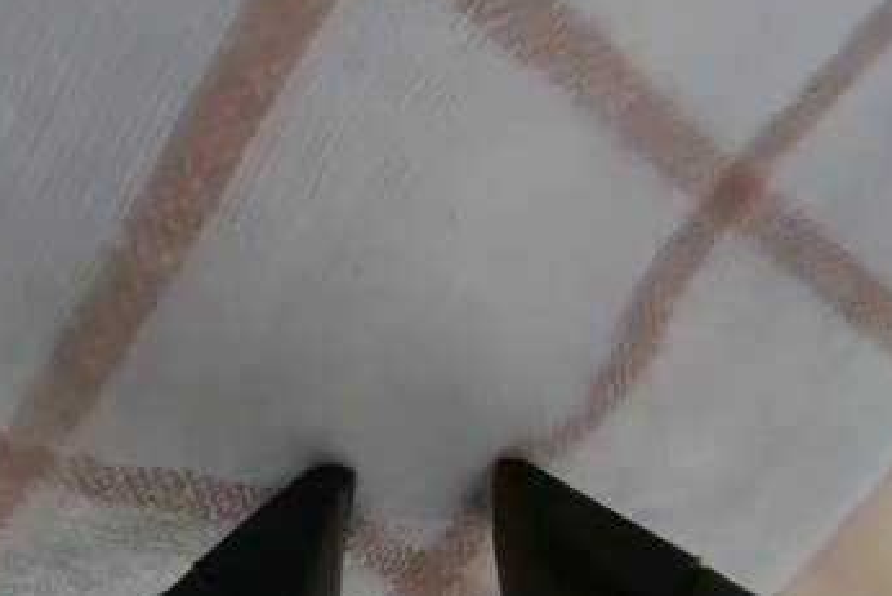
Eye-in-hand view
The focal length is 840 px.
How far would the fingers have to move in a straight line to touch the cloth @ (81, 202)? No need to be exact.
6cm
